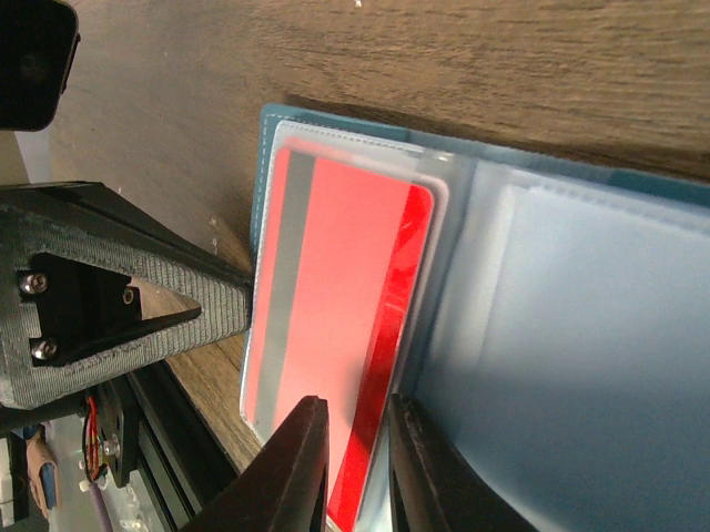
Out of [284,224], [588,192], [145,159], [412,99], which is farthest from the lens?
[145,159]

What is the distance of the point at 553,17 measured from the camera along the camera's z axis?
7.3cm

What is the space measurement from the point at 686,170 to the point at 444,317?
4.5 cm

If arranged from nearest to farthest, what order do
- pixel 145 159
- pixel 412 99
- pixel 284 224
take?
pixel 412 99 → pixel 284 224 → pixel 145 159

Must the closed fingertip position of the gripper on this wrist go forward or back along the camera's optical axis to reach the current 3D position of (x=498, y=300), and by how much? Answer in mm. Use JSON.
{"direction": "back", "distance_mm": 18}

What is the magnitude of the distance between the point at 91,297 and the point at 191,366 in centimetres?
6.9

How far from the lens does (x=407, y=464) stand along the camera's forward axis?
2.76 inches

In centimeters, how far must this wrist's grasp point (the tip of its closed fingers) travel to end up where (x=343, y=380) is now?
1.1

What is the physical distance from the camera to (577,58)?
71mm

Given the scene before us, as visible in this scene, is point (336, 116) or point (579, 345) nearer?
point (579, 345)

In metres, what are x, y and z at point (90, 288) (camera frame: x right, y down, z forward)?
(-0.091, 0.008, 0.149)

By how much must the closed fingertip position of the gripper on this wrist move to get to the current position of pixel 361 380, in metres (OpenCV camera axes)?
(0.000, -0.009, 0.002)

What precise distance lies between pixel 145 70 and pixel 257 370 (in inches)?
7.19

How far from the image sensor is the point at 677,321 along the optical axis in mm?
59

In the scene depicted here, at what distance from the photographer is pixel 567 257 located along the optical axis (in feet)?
0.225

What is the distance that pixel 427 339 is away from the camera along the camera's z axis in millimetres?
88

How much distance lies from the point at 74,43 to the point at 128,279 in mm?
83

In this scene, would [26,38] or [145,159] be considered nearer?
[26,38]

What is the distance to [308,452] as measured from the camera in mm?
69

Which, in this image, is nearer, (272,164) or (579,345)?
(579,345)

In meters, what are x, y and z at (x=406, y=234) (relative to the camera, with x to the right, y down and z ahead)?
(0.011, -0.006, 0.085)

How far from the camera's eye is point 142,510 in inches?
10.72

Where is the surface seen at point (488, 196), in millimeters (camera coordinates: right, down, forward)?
(24, -12, 77)

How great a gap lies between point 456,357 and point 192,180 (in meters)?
0.150

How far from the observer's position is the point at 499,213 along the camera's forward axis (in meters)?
0.076

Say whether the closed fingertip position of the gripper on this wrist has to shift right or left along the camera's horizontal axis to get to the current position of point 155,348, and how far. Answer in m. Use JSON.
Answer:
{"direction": "left", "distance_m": 0.063}

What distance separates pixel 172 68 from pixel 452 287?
18.3 centimetres
